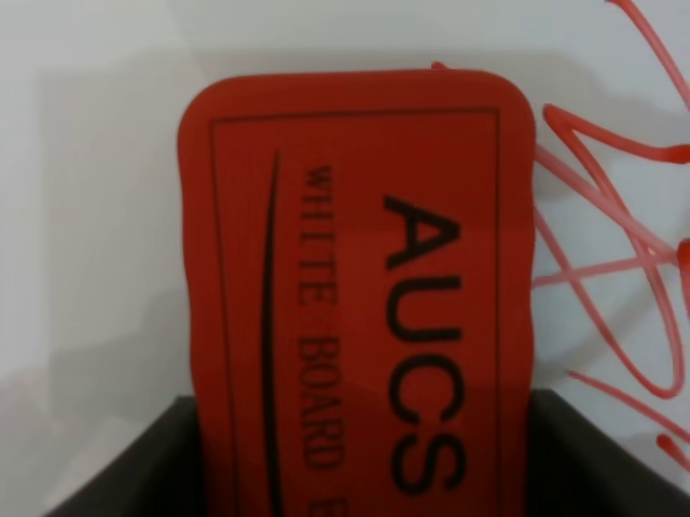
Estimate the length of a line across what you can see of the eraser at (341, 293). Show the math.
Actual size ≈ 5.1 cm
Edges: (189, 293), (529, 293)
Size in pixels = 529 − 189 = 340 px
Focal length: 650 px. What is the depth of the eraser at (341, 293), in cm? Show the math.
Depth = focal length × actual size ÷ size in pixels = 650 × 5.1 ÷ 340 = 9.7 cm
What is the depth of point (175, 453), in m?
0.091
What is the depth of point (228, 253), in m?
0.094
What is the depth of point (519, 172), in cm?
9.7
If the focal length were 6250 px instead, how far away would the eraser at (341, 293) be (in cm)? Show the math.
Depth = focal length × actual size ÷ size in pixels = 6250 × 5.1 ÷ 340 = 93.7 cm
